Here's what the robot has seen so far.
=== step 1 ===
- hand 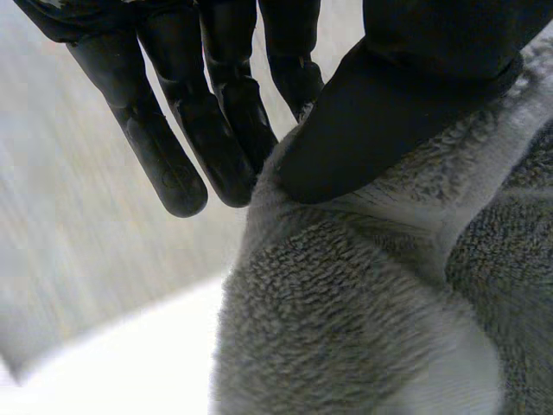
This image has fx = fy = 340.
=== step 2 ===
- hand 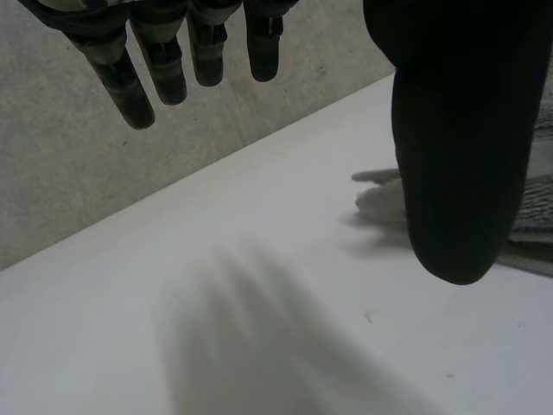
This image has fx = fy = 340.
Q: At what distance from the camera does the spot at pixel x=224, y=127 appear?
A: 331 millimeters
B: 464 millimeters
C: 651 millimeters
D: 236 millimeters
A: C
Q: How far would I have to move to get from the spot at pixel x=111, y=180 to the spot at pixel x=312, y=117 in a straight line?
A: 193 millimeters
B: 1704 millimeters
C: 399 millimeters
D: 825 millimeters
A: C
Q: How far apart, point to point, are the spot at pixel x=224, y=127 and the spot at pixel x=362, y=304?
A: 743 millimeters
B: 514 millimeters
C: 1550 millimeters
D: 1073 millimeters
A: B
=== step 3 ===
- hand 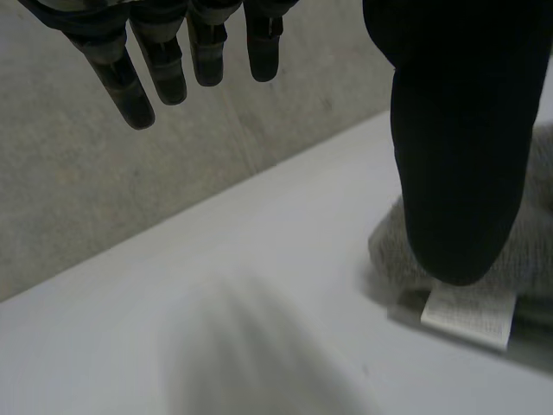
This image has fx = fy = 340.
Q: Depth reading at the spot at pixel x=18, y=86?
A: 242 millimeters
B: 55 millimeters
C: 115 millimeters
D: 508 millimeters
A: D
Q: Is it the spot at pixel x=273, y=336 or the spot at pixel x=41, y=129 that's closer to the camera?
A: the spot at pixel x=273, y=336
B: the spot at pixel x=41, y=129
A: A
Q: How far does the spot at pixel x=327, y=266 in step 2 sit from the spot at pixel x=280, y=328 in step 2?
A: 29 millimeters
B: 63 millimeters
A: B
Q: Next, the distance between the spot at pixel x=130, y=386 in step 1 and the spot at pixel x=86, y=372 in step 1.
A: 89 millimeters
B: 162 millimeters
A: A
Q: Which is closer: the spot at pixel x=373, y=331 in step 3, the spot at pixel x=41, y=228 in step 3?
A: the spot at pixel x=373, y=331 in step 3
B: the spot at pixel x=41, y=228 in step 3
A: A
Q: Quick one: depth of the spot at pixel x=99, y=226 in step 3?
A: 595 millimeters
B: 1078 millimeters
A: A
